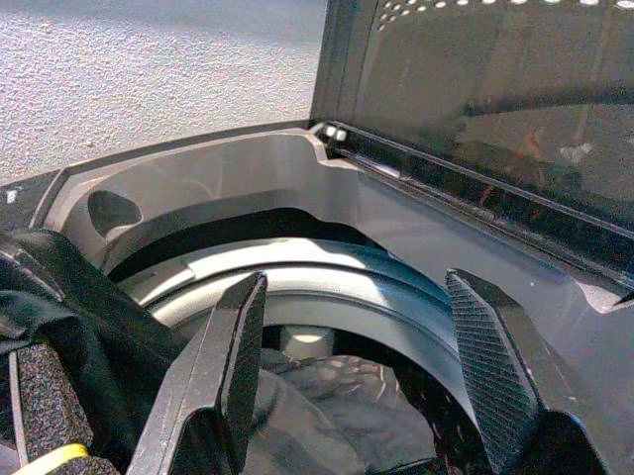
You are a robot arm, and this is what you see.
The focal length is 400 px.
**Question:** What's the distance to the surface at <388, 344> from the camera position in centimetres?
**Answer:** 45.4 cm

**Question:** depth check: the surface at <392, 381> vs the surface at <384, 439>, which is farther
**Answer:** The surface at <392, 381>

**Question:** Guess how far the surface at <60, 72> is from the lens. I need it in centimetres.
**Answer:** 34.1 cm

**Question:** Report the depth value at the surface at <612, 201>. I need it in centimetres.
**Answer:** 25.6 cm

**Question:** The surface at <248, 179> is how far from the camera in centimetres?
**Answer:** 42.5 cm

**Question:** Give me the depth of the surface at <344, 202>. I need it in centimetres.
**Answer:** 40.4 cm

